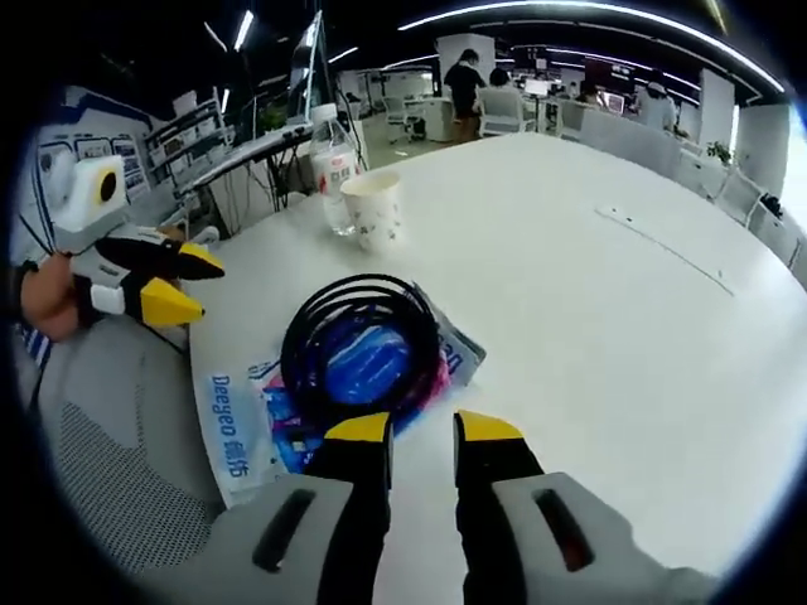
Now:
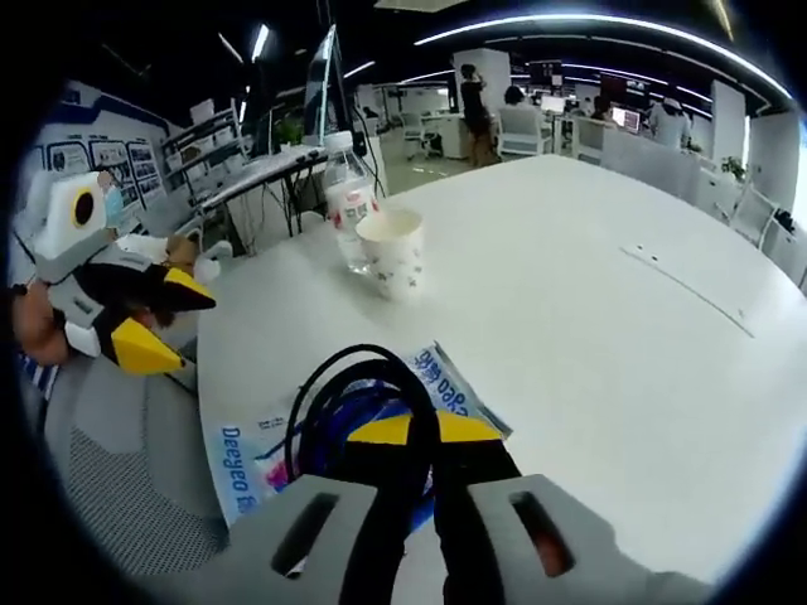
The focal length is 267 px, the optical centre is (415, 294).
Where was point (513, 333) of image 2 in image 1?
[489, 277]
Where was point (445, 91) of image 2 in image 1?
[429, 75]
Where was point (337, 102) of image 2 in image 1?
[321, 86]
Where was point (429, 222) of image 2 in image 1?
[409, 187]
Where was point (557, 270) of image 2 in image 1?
[532, 227]
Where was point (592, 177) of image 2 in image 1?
[572, 152]
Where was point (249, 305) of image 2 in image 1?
[238, 271]
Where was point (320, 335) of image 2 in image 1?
[307, 289]
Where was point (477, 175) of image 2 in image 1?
[458, 150]
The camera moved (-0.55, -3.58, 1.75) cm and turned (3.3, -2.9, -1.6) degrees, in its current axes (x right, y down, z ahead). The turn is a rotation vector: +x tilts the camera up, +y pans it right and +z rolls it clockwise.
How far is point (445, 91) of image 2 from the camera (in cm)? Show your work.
In image 1: (429, 75)
Lens distortion: too large to triangulate
Estimated depth ~ 378.6 cm
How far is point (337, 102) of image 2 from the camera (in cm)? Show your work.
In image 1: (321, 86)
Lens distortion: too large to triangulate
Estimated depth ~ 39.8 cm
